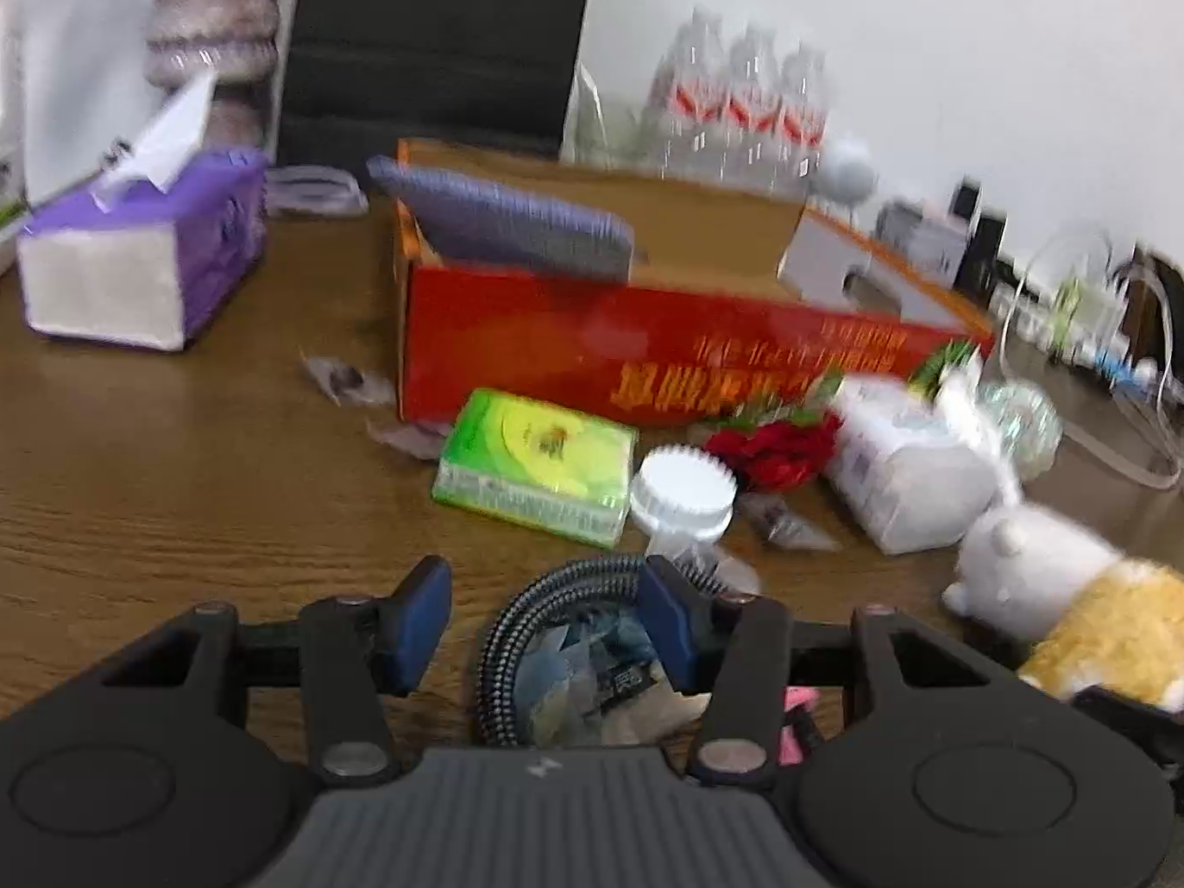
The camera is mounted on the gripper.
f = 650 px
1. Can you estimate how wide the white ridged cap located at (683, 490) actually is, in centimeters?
3.9 centimeters
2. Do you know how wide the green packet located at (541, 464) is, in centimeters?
6.6 centimeters
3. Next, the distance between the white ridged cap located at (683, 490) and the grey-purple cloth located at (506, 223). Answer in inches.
4.5 inches
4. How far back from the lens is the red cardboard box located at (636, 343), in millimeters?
251 millimeters
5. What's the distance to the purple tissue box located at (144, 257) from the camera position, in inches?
9.6 inches
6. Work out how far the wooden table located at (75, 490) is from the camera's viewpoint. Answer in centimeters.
19.0 centimeters
